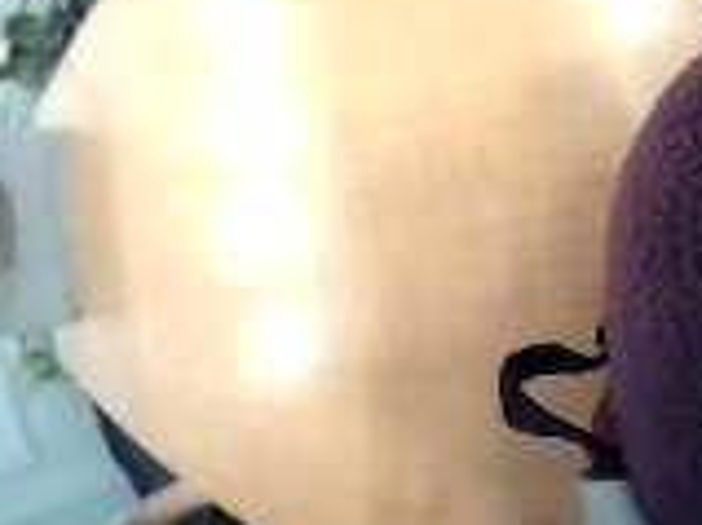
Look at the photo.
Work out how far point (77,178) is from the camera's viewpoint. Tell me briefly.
Around 0.258 m.

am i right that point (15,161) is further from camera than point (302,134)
Yes

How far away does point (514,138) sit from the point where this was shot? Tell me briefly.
Estimated at 0.092 m.

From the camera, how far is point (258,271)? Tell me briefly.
That's 0.152 m.

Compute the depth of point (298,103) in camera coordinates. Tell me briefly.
Close to 0.123 m.

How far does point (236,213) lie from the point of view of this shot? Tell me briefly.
About 0.152 m from the camera.

